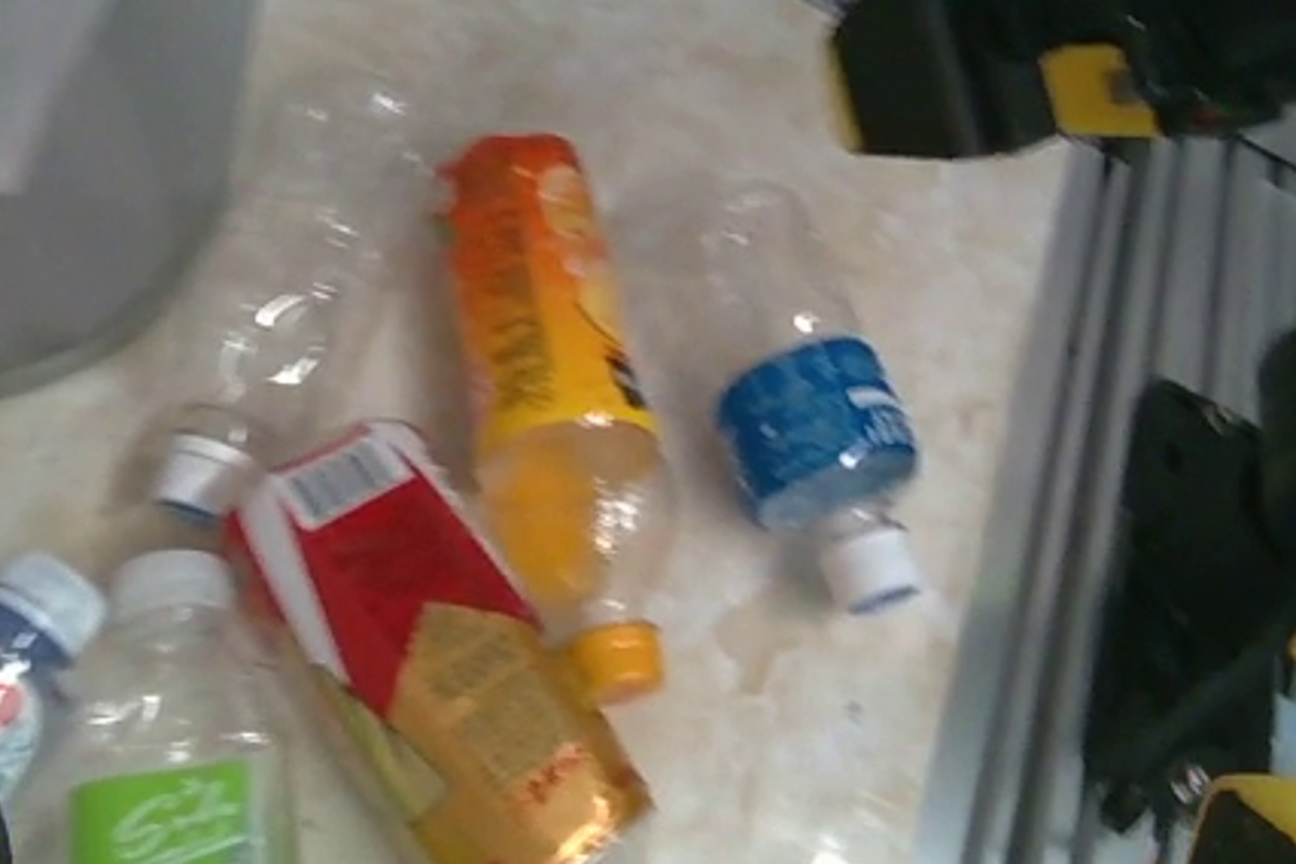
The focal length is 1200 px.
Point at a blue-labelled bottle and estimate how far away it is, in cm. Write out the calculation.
Position in the image: (810, 418)
Endpoints: (719, 429), (882, 372)
Size in the image = √((882 − 719)² + (429 − 372)²) = 173 px
Actual size ≈ 6.1 cm
Distance from the camera = focal length × actual size ÷ size in the image = 1200 × 6.1 ÷ 173 = 42.3 cm
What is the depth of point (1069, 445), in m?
0.519
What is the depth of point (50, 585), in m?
0.326
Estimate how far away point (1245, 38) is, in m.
0.287
